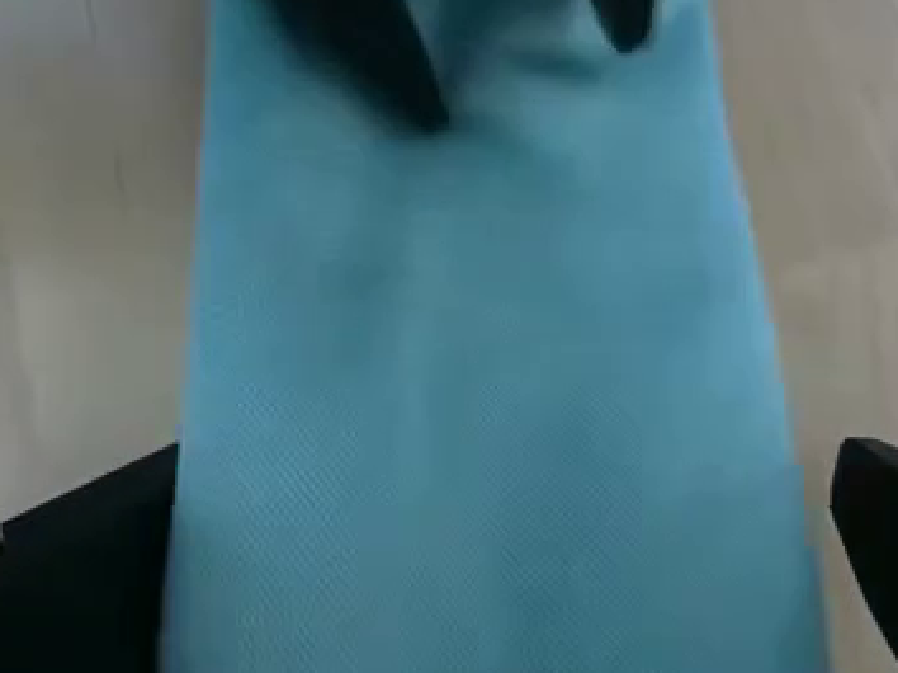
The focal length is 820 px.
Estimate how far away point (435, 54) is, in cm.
11.9
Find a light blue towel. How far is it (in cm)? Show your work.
Pixel: (493, 577)
Opposite edges: (194, 312), (764, 312)
Size in the image = 764 − 194 = 570 px
Physical size ≈ 7.8 cm
Depth = focal length × physical size / size in the image = 820 × 7.8 / 570 = 11.2 cm
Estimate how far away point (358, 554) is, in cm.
10.0
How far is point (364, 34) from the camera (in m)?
0.105
